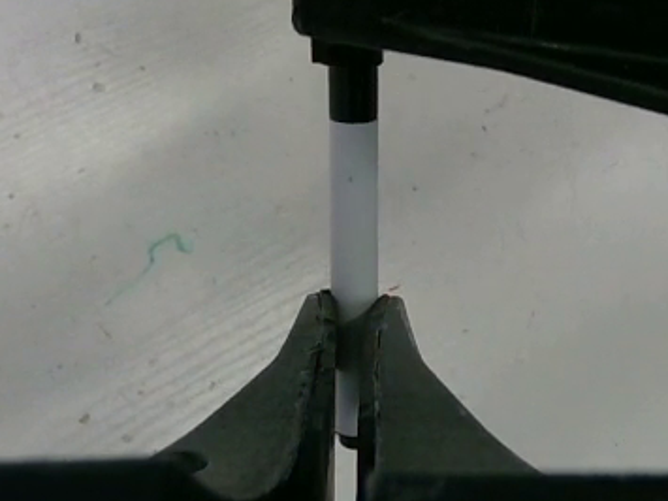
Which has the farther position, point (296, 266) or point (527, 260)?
point (527, 260)

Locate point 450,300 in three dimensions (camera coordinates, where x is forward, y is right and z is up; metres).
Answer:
(0.321, 0.052, -0.022)

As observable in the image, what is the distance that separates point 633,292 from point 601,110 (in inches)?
3.69

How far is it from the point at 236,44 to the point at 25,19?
7.4 cm

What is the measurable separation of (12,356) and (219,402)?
0.073 meters

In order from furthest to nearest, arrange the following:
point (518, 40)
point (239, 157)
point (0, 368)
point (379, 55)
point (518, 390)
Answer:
point (518, 390) → point (239, 157) → point (0, 368) → point (379, 55) → point (518, 40)

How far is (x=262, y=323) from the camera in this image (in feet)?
0.956

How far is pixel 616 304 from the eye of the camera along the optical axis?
1.166 feet

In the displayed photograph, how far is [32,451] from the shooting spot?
0.263m

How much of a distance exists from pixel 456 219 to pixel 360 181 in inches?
7.85

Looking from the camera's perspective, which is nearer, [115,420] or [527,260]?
[115,420]

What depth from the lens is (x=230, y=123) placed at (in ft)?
0.941

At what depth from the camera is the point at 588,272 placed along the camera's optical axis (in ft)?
1.146

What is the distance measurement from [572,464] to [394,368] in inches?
10.87

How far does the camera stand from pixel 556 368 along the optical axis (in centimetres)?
34.2

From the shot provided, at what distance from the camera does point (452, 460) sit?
7.3 centimetres

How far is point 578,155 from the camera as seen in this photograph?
34.8 cm

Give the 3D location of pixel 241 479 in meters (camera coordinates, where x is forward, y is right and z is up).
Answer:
(0.068, -0.008, -0.020)

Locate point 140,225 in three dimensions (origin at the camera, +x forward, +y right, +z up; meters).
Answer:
(0.275, -0.070, 0.010)

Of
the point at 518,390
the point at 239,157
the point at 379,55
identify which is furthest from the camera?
the point at 518,390

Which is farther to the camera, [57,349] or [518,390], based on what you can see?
[518,390]

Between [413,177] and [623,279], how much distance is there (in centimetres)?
12.8

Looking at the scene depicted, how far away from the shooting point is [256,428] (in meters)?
0.085
